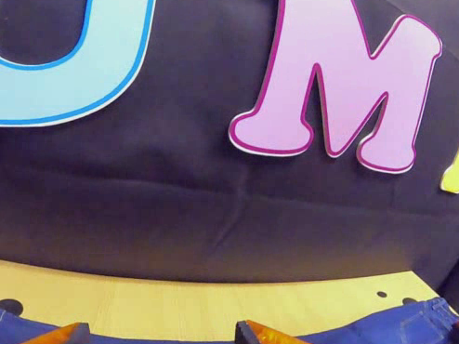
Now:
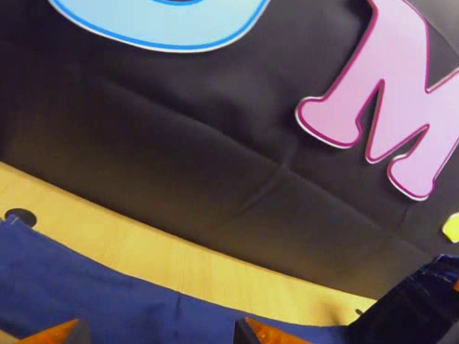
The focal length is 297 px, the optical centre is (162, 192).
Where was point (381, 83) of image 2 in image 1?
[316, 67]
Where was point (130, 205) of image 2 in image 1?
[108, 266]
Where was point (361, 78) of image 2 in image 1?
[292, 70]
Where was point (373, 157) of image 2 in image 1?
[336, 150]
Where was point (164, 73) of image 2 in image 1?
[76, 144]
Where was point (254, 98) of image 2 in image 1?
[178, 136]
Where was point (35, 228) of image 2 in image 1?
[23, 315]
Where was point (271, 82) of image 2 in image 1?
[190, 112]
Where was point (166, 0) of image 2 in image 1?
[42, 64]
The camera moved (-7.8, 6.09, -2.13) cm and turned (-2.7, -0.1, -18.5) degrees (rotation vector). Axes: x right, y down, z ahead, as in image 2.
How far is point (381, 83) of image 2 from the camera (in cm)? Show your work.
Match in image 1: (316, 67)
Lens distortion: too large to triangulate
Estimated depth ≈ 32.4 cm
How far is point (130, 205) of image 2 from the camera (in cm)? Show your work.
Match in image 1: (108, 266)
Lens distortion: too large to triangulate
Estimated depth ≈ 54.9 cm
